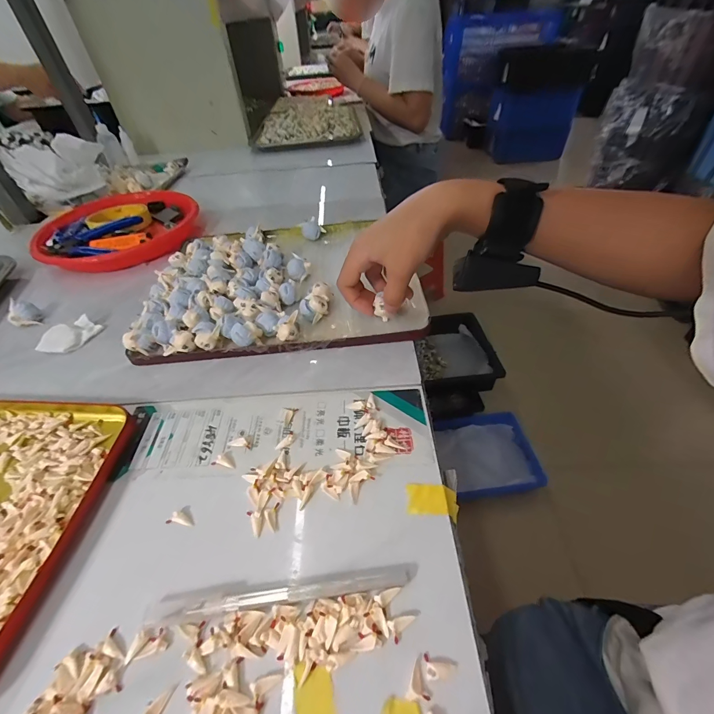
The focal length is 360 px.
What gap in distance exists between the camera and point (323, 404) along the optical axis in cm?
30.4

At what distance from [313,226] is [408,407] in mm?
305

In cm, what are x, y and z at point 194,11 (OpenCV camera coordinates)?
(-31.3, -66.4, 68.7)

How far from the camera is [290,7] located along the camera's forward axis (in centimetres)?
159.0

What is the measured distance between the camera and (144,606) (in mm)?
206

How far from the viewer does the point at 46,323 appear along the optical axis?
0.40 m

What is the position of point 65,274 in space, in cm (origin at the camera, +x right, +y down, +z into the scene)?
(-38.4, -10.9, 47.1)

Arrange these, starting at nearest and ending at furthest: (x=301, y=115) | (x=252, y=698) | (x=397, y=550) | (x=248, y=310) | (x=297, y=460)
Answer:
1. (x=252, y=698)
2. (x=397, y=550)
3. (x=297, y=460)
4. (x=248, y=310)
5. (x=301, y=115)

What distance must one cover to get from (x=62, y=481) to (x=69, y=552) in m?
0.05

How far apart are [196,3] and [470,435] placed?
3.876 feet

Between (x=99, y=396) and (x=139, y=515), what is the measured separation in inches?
5.38

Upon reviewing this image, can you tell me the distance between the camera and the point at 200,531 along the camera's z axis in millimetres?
239

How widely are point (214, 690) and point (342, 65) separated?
1294 millimetres

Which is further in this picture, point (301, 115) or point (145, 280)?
point (301, 115)

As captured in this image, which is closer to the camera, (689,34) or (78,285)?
(78,285)

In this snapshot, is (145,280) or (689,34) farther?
(689,34)

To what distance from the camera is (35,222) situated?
0.61 m

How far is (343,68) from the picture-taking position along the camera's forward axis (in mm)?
1014

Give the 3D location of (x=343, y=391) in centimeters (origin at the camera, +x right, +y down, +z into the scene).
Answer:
(-1.1, 3.0, 31.1)

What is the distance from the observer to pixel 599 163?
158.5 centimetres

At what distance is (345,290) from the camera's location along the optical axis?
34.8cm

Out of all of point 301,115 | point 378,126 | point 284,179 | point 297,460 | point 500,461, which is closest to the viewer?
point 297,460

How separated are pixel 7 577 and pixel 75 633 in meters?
0.06
